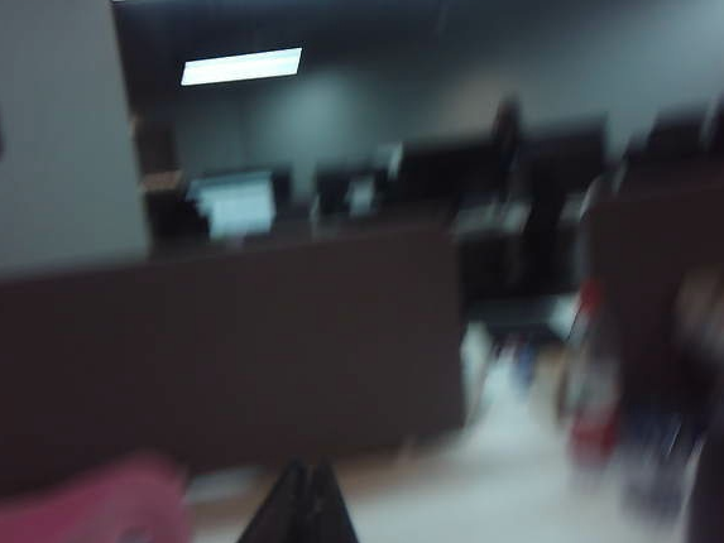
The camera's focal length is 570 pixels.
The camera's distance to the spot at x=590, y=15 comes out to 3.9 m.
From where the picture was taken, the spot at x=488, y=49 is about 4.0 m away.
Of the spot at x=320, y=63 and the spot at x=6, y=51, nearest the camera position is the spot at x=6, y=51.
The straight-line distance between the spot at x=527, y=450 and the spot at x=6, y=51 is 2.5 m.
The range from the camera to the spot at x=450, y=4 is 4.0 m.
From the lens, the spot at x=527, y=450 is about 1.0 m away.
From where the picture was taken, the spot at x=430, y=118 is about 4.2 m away.
The distance from the spot at x=450, y=4 to the spot at x=488, y=49 is 0.4 m.
